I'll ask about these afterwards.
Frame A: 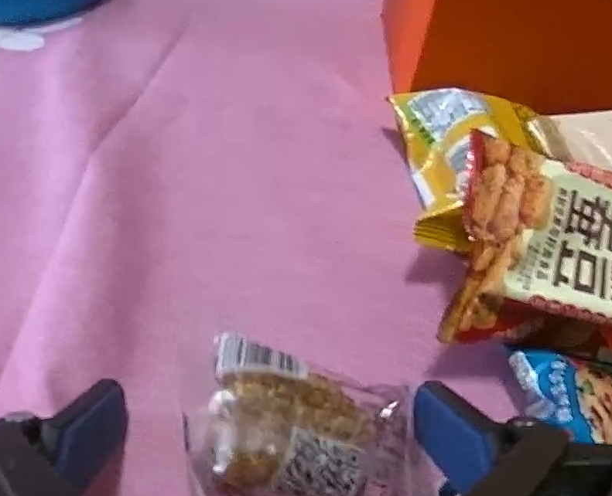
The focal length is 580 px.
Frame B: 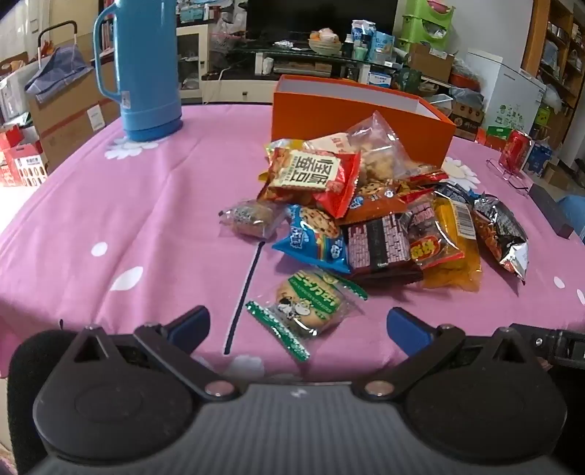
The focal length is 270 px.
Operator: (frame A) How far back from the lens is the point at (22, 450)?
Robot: I'd say 3.2in.
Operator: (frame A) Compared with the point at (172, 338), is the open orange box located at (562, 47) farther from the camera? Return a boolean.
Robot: true
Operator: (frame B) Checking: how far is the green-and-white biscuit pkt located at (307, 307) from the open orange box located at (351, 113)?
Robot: About 11.0in, straight-line.
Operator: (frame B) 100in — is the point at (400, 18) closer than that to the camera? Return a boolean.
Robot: true
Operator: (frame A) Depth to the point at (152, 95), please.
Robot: I'd estimate 10.8in.
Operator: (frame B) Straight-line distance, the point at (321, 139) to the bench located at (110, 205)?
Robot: Approximately 11.4in.
